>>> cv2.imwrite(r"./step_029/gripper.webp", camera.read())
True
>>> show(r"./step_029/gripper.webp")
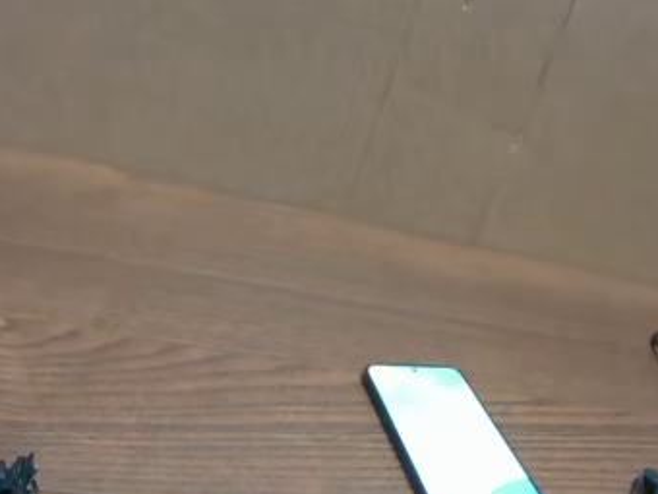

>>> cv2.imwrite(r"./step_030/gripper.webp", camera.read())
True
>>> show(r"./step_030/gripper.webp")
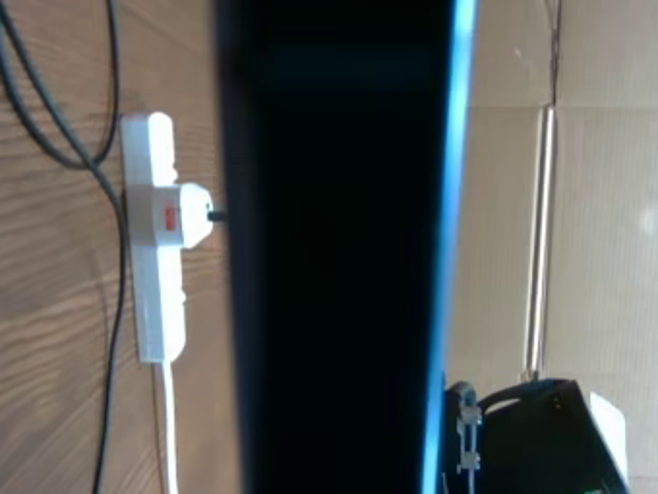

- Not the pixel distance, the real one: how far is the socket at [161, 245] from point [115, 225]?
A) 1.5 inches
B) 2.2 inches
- A
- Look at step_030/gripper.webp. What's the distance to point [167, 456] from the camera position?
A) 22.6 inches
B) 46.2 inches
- A
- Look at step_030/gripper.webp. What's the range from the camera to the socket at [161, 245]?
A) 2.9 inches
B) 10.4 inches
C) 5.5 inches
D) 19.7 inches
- D
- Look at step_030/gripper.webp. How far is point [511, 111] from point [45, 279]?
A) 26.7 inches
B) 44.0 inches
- A
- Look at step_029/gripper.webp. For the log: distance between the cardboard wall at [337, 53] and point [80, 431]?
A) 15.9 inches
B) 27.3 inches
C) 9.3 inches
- A
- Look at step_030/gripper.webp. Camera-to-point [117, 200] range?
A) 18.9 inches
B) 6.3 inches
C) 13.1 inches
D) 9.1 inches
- A
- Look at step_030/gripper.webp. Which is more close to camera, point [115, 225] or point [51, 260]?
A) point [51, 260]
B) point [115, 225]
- A
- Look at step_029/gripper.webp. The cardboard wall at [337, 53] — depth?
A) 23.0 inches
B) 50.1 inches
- A
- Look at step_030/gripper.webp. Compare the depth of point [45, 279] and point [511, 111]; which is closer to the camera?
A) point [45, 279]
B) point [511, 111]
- A
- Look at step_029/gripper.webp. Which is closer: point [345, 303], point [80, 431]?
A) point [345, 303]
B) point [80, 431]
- B
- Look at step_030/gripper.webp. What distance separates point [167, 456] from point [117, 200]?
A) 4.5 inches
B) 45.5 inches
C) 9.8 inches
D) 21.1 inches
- C
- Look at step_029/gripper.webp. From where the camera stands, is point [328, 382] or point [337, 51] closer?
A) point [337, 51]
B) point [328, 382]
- B
